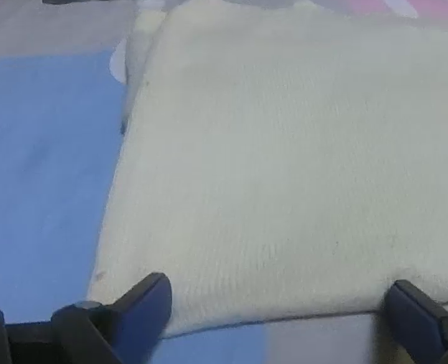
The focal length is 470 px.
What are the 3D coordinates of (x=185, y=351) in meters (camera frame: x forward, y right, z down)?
(0.132, -0.013, 0.050)

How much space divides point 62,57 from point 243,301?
0.749ft

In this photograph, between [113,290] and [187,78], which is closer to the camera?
[113,290]

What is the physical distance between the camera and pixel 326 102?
21.3 centimetres

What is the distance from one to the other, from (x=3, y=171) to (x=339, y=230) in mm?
159

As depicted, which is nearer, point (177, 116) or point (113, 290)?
point (113, 290)

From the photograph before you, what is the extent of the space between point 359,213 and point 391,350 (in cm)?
5.5

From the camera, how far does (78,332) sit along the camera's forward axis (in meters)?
0.093

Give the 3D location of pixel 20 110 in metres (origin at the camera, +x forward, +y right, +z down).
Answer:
(0.251, -0.120, -0.041)

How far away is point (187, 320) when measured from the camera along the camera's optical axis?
137mm

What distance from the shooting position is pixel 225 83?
227 millimetres

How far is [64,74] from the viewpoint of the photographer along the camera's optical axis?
279mm

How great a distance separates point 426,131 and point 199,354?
140 millimetres

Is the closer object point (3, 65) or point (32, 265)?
point (32, 265)

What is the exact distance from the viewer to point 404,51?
0.249 m

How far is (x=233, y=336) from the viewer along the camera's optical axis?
13.6cm

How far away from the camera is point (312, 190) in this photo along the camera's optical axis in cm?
17.4
